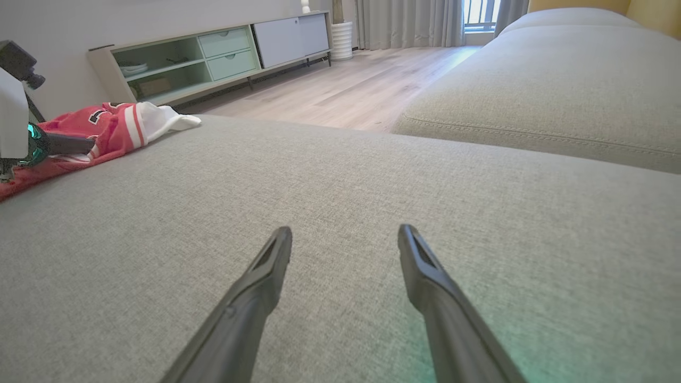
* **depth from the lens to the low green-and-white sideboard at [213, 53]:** 184.2cm
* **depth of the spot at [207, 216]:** 17.3cm
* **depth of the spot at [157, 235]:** 16.5cm
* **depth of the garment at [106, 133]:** 29.3cm
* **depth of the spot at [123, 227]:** 17.8cm
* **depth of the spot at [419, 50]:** 298.7cm
